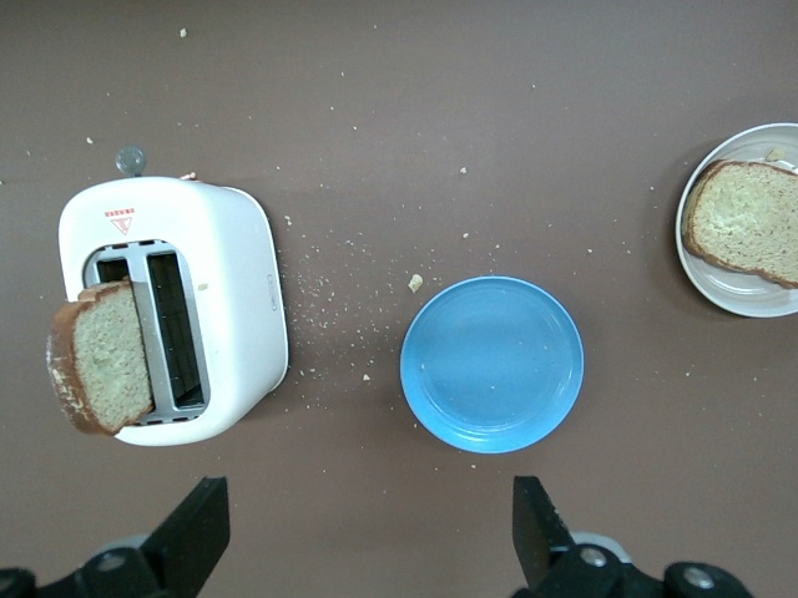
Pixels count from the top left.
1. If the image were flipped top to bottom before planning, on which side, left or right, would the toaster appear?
left
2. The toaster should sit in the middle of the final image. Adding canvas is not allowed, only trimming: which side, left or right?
right
